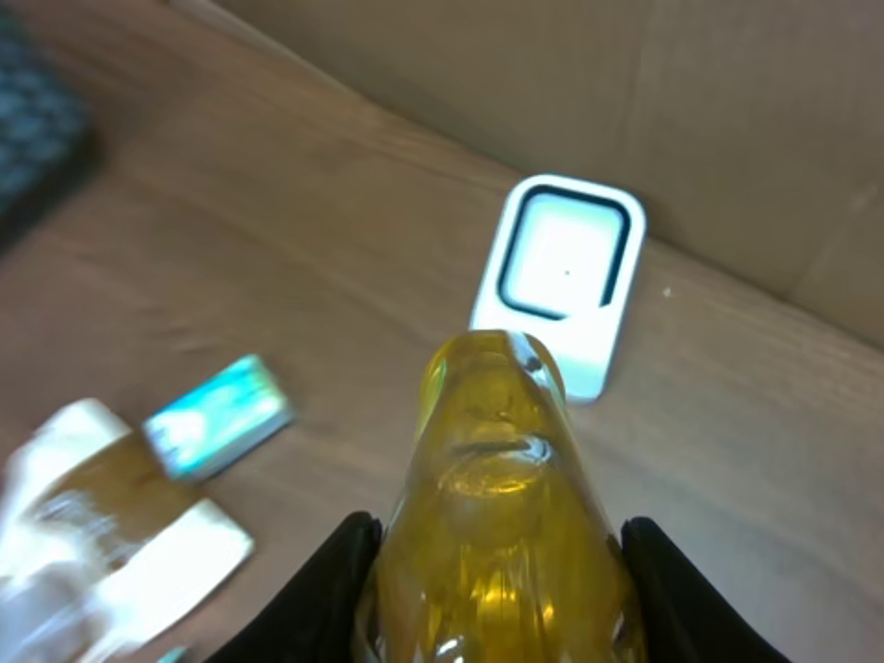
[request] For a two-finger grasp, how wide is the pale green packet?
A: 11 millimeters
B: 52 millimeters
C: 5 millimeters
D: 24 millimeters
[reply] B: 52 millimeters
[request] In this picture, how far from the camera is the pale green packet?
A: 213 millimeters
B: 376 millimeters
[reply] B: 376 millimeters
